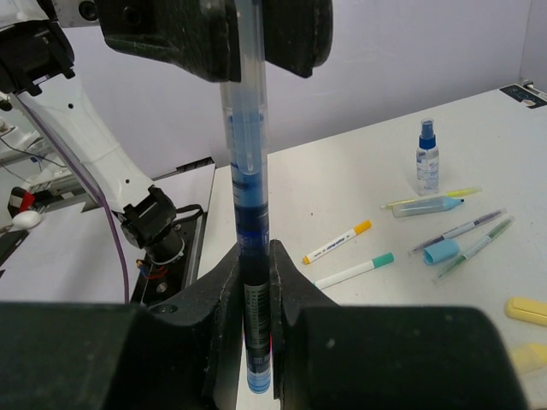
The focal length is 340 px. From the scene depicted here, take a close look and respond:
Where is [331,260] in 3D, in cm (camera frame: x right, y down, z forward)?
(8.6, 7.7, 50.5)

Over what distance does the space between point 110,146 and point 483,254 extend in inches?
20.64

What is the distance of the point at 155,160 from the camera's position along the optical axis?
33.33 inches

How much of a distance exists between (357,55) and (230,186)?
0.39 m

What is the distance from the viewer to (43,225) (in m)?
0.86

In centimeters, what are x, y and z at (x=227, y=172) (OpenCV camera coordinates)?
(-10.8, -8.7, 78.9)

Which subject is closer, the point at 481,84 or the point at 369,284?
the point at 369,284

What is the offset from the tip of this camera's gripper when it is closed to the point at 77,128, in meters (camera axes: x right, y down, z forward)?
(-0.249, -0.122, 0.281)

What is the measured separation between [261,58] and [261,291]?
69 millimetres

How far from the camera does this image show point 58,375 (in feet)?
0.10

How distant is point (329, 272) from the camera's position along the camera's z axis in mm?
490

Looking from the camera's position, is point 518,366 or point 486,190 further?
point 486,190

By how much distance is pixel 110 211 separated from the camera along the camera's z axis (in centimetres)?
51.0

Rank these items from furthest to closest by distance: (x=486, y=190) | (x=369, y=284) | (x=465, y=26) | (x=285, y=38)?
(x=465, y=26) → (x=486, y=190) → (x=369, y=284) → (x=285, y=38)

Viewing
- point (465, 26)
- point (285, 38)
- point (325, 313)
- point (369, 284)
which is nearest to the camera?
point (325, 313)

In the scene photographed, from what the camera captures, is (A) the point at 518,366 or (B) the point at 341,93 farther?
(B) the point at 341,93

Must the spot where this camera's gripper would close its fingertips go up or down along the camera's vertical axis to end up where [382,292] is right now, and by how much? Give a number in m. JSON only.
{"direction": "down", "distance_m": 0.092}

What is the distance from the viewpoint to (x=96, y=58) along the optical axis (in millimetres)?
687

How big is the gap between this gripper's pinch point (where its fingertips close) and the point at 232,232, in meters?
0.48

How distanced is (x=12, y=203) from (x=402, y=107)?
1.02 meters

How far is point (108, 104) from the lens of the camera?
0.75 metres

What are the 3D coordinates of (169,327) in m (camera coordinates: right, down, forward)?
(-0.013, 0.015, 0.043)

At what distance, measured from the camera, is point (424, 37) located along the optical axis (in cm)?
69.1

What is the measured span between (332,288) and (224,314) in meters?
0.41

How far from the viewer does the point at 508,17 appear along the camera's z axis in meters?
0.67

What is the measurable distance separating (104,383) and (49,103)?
18.76 inches

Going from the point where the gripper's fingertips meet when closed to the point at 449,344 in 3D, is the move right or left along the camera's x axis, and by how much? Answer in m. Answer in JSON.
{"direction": "right", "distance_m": 0.023}
